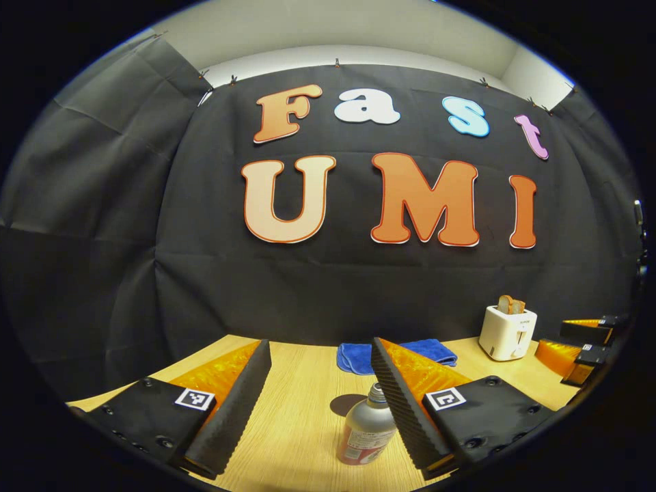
> Taking 0.2 m as the threshold, is the folded blue cloth at (x=357, y=357) beyond it from the camera? (yes/no)
Yes.
> From where this photo was taken, how far away is the surface at (x=350, y=270) (m)? Number only.
0.60
> Estimate depth: the surface at (x=313, y=112). (Unit: m) Number only.
0.61
> How much is the distance from the surface at (x=199, y=321) to the folded blue cloth at (x=357, y=357) (m)? Number only.
0.52
> What's the camera depth reading for the surface at (x=286, y=342) (m)? Number only.
0.60
> Tell me if the surface at (x=263, y=141) is beyond 1 m from the camera. (yes/no)
No.
> What's the straight distance from the surface at (x=180, y=125) over to the surface at (x=249, y=145) (m)? Number only.
0.40
